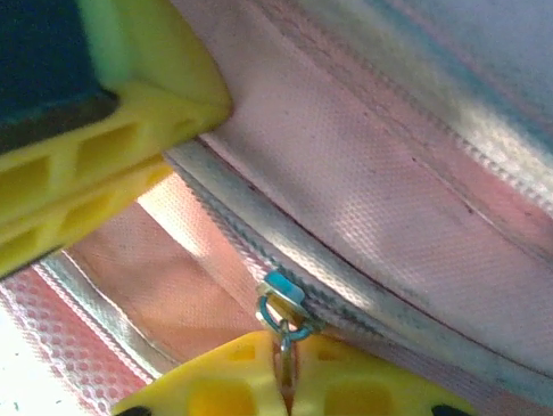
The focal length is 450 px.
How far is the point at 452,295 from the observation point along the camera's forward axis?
0.248ft

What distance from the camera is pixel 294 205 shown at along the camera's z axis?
8.1 cm

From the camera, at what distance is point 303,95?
79mm

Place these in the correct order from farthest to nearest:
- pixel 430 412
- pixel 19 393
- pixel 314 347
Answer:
1. pixel 19 393
2. pixel 314 347
3. pixel 430 412

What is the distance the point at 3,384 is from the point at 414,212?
19.0 centimetres

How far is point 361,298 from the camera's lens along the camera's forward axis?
7.7 cm

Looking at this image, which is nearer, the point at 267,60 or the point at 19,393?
the point at 267,60

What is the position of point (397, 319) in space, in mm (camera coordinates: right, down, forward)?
(21, 19, 77)

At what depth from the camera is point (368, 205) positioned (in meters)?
0.08

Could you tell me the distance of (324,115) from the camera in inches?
3.10

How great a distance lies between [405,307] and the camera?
77mm

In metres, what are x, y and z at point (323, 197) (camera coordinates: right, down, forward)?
(0.008, -0.002, 0.079)

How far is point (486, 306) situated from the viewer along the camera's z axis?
75 mm

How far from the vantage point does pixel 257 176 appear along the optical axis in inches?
3.25

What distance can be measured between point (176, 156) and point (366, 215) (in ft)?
0.12

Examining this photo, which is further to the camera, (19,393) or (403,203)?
(19,393)

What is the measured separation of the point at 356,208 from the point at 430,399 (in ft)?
0.10

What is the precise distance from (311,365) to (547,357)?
0.04m

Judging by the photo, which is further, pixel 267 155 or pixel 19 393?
pixel 19 393

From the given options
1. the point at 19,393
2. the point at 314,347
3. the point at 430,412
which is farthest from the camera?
the point at 19,393

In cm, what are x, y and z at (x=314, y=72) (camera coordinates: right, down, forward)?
(0.7, -2.4, 7.9)

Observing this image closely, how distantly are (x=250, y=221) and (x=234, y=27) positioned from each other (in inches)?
1.40

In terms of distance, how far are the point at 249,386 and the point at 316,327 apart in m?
0.02
